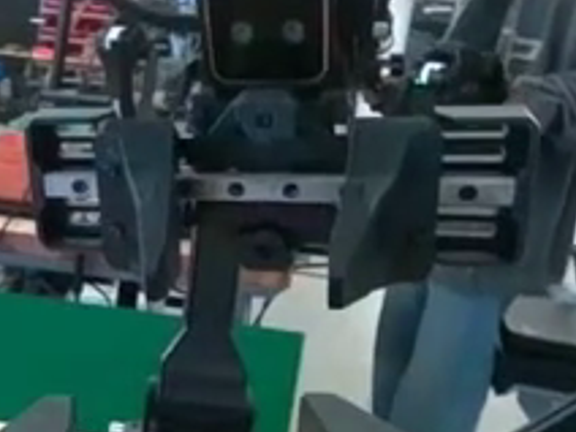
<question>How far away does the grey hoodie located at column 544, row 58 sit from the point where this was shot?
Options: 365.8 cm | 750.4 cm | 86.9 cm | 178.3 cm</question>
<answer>178.3 cm</answer>
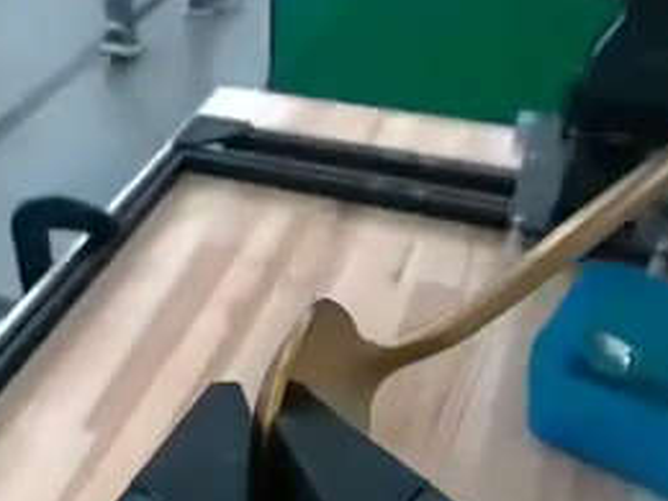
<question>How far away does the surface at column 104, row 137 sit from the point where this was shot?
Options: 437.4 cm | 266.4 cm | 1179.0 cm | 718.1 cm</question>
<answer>266.4 cm</answer>
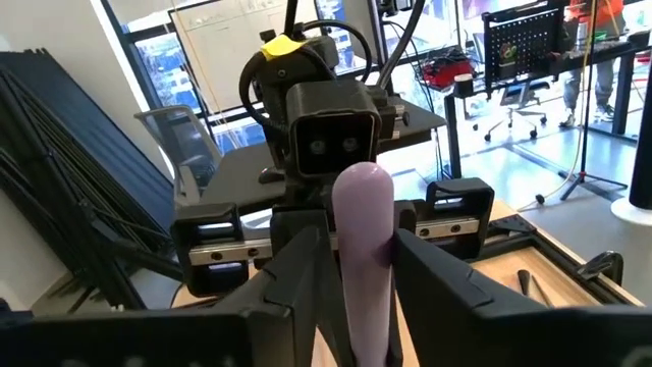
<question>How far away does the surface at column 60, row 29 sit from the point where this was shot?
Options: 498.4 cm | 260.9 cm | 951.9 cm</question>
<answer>260.9 cm</answer>
